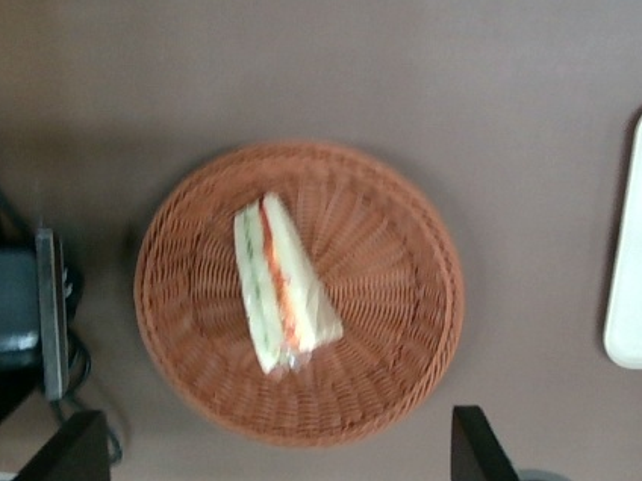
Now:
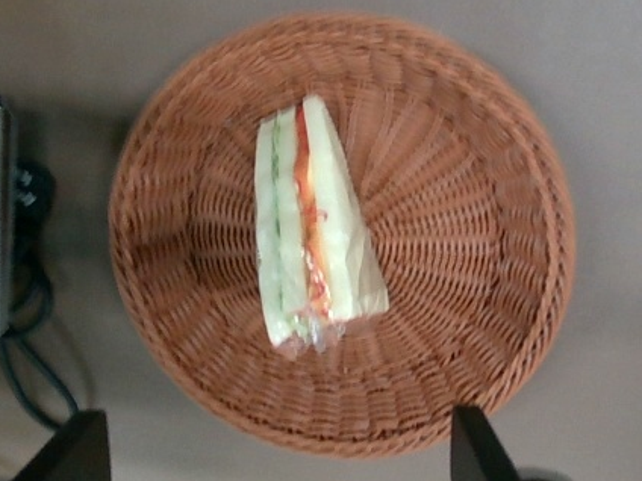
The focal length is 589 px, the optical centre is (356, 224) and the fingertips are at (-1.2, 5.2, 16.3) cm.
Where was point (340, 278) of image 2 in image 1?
[304, 321]
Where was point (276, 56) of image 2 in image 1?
[240, 171]
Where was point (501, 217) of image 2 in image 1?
[413, 259]
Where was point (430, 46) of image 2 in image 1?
[344, 157]
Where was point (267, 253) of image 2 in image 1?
[252, 311]
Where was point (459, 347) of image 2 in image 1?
[398, 355]
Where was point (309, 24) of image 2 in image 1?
[262, 151]
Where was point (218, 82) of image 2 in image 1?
[202, 193]
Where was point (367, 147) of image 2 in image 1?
[312, 223]
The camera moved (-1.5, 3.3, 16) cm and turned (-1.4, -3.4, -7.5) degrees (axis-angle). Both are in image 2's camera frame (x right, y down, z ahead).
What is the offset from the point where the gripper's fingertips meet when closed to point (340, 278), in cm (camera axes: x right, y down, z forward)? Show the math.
In image 1: (304, 321)
Lens distortion: small
With the camera's turn undone = (304, 321) rotated by (1.4, 3.4, 7.5) degrees = (328, 301)
Parallax in y = 301 - 278 = 23 px
Pixels from centre = 301 - 224 = 77 px
Depth = (focal length × move down - pixels from centre × move ahead) / parallax = (589 × 3.3 - 77 × 16) / 23 = (1943.7 - 1232) / 23 = 711.7 / 23 = 30.9 cm
Right of the camera = (x - centre x) × depth / focal length = (340 - 356) × 30.9 / 589 = -0.8 cm
Down from the camera = (y - centre y) × depth / focal length = (278 - 224) × 30.9 / 589 = 2.8 cm
From the fingertips = (right, down, depth) - fingertips = (-0.8, 2.8, 30.9) - (-1.2, 5.2, 16.3) = (0.4, -2.4, 14.6) cm
Would closing now pinch that exact spot? no
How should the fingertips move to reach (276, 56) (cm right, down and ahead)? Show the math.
In image 1: (240, 171)
Lens distortion: small
With the camera's turn undone = (240, 171) rotated by (1.4, 3.4, 7.5) degrees = (284, 145)
Parallax in y = 145 - 56 = 89 px
Pixels from centre = 145 - 224 = -79 px
Depth = (focal length × move down - pixels from centre × move ahead) / parallax = (589 × 3.3 - (-79) × 16) / 89 = (1943.7 - (-1264)) / 89 = 3207.7 / 89 = 36.0 cm
Right of the camera = (x - centre x) × depth / focal length = (276 - 356) × 36.0 / 589 = -4.9 cm
Down from the camera = (y - centre y) × depth / focal length = (56 - 224) × 36.0 / 589 = -10.3 cm
From the fingertips = (right, down, depth) - fingertips = (-4.9, -10.3, 36.0) - (-1.2, 5.2, 16.3) = (-3.7, -15.5, 19.7) cm
Would closing now pinch that exact spot? no
